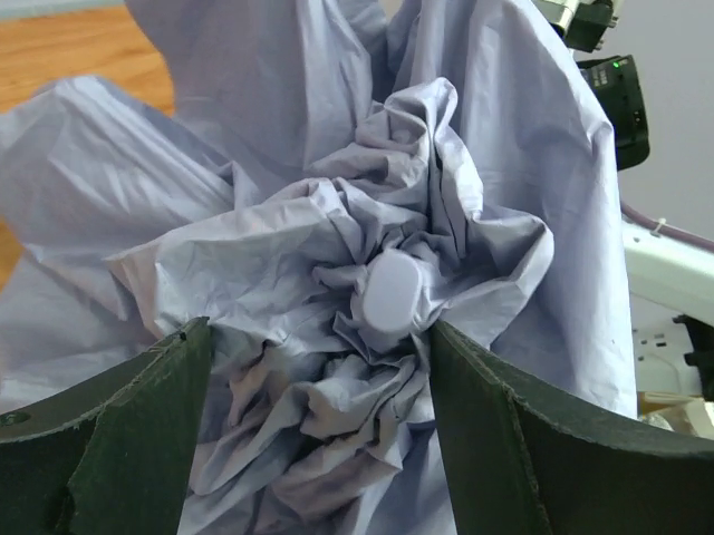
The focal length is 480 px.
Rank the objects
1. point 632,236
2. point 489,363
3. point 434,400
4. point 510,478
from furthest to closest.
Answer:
point 632,236 → point 434,400 → point 489,363 → point 510,478

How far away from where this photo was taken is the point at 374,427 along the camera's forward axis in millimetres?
144

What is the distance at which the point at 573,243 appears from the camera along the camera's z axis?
15.9 centimetres

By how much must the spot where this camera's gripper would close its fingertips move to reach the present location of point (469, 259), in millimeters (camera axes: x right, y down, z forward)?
(47, -22, 7)

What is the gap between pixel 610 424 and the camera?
0.079 m

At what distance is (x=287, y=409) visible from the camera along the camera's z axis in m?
0.146

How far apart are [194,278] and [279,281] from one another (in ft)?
0.085

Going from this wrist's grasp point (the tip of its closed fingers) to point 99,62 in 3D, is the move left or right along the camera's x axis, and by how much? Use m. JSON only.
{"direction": "left", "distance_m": 0.354}

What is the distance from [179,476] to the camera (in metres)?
0.111

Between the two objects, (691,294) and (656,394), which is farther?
(656,394)

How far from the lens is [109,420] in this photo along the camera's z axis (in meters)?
0.074

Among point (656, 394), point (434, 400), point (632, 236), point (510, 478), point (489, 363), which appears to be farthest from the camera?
point (656, 394)

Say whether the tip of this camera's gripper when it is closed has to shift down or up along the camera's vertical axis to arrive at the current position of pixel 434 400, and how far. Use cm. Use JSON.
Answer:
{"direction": "down", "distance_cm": 1.9}

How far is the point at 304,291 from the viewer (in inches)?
5.98

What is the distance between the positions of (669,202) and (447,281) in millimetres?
669

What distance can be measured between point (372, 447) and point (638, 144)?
11.18 inches

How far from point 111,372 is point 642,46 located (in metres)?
0.709

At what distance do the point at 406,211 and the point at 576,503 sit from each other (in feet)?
0.328

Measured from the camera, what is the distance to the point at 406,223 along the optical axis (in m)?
0.151

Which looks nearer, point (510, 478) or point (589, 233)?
point (510, 478)

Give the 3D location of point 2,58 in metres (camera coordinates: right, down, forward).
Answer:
(-0.444, -0.263, 0.570)

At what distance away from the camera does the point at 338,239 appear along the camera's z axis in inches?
5.73

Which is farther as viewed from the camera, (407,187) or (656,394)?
(656,394)

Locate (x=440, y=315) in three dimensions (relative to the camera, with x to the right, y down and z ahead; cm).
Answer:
(2.4, 1.4, 14.5)

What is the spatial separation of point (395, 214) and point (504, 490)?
0.274ft

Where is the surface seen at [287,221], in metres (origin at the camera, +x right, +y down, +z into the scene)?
(-0.021, -0.014, 0.140)

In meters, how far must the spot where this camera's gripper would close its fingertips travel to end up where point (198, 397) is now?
0.041
